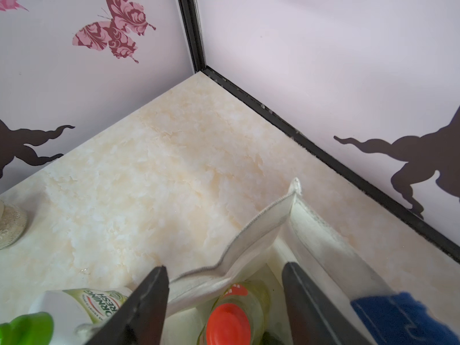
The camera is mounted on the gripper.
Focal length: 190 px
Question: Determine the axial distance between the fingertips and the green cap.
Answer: 0.7 in.

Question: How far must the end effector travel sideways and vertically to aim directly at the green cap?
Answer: The move is 5.9 in to the left and 3.3 in down.

